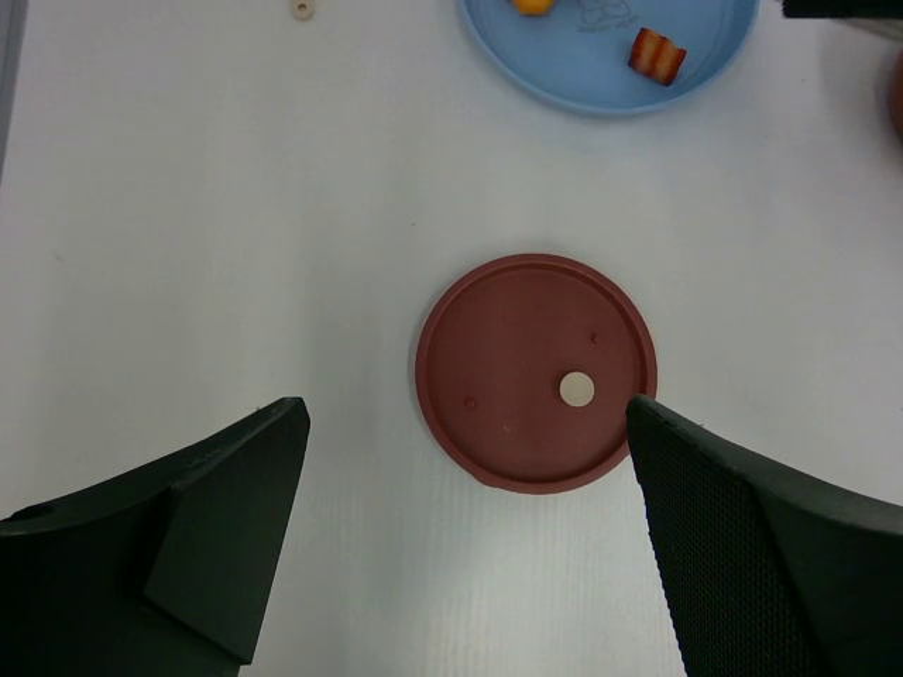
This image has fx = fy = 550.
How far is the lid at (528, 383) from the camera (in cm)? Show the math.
True span ≈ 14.5 cm
Opposite edges: (483, 481), (583, 265)
Span in pixels = √((583 − 483)² + (481 − 265)²) = 238 px
Distance from the camera = focal length × true span / span in pixels = 550 × 14.5 / 238 = 33.5 cm
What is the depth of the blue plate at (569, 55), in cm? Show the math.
True span ≈ 15.8 cm
Opposite edges: (491, 57), (734, 57)
Span in pixels = 734 − 491 = 243 px
Distance from the camera = focal length × true span / span in pixels = 550 × 15.8 / 243 = 35.8 cm
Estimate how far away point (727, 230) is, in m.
0.357
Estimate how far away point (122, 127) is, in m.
0.360
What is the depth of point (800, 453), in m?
0.336
